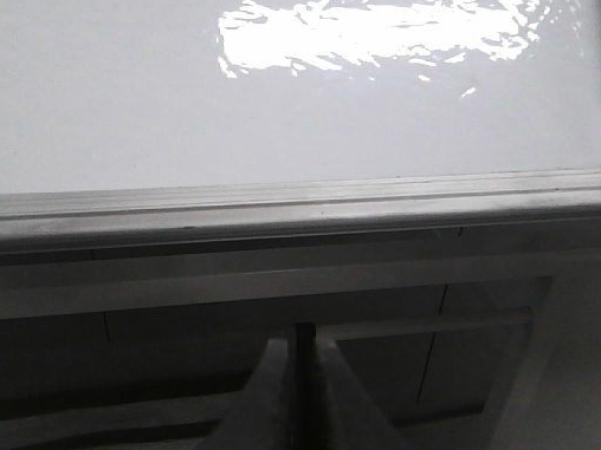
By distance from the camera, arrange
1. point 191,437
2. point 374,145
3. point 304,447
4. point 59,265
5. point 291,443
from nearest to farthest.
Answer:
point 291,443 → point 304,447 → point 59,265 → point 374,145 → point 191,437

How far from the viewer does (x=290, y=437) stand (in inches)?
3.24

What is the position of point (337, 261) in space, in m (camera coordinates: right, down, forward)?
(0.016, 0.016, 0.255)

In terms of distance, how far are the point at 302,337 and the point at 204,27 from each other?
17.4 centimetres

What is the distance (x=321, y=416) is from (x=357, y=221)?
15.5cm

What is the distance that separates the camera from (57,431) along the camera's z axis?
0.33 meters

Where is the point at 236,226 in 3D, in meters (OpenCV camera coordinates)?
(-0.025, 0.000, 0.230)

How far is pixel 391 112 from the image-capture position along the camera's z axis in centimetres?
25.4

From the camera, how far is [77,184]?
23.0cm

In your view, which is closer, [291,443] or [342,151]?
[291,443]

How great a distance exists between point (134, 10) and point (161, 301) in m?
0.12

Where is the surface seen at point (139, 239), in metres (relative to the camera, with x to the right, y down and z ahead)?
(-0.063, 0.005, 0.227)

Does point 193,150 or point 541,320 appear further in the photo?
point 541,320

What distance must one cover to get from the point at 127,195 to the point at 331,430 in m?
0.17

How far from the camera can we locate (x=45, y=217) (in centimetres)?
22.3

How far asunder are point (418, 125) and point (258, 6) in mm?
86

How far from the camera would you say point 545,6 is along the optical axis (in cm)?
27.3

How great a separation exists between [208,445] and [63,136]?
18.7 centimetres

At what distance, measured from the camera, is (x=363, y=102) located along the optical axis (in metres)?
0.25

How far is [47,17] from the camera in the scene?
23.7 cm

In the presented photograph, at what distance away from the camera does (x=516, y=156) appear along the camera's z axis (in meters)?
0.26

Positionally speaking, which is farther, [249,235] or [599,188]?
[599,188]

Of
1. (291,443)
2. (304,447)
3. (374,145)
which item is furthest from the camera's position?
(374,145)
